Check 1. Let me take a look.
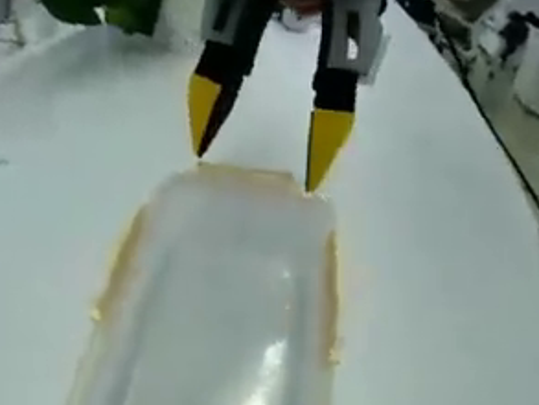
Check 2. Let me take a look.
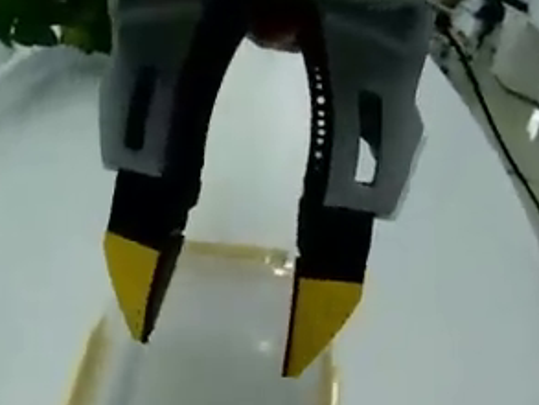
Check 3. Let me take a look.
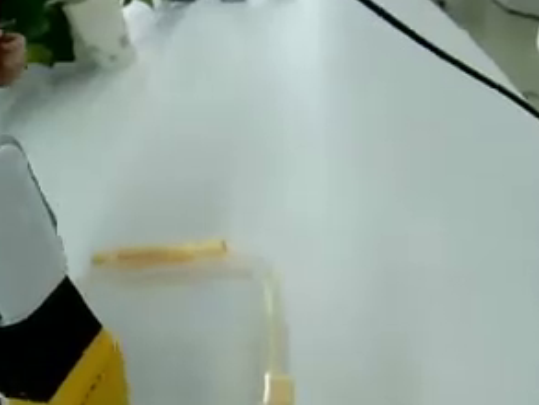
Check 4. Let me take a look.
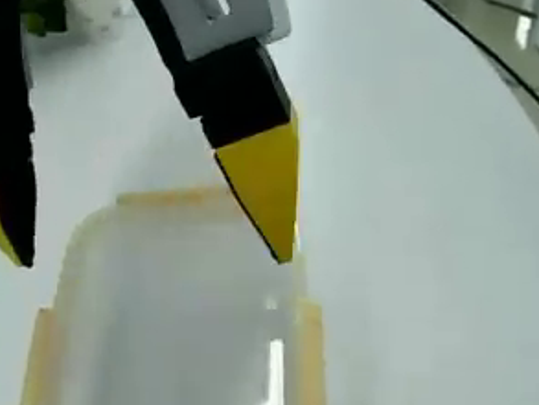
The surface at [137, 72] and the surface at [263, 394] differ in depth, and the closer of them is the surface at [263, 394].
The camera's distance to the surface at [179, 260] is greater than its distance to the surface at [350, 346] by 39 mm.
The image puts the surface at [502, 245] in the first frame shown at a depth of 341 mm.
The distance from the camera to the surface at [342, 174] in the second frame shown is 109 mm.
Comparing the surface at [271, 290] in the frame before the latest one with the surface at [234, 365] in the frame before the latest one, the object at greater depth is the surface at [271, 290] in the frame before the latest one.
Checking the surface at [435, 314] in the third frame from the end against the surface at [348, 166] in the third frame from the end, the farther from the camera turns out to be the surface at [435, 314] in the third frame from the end.
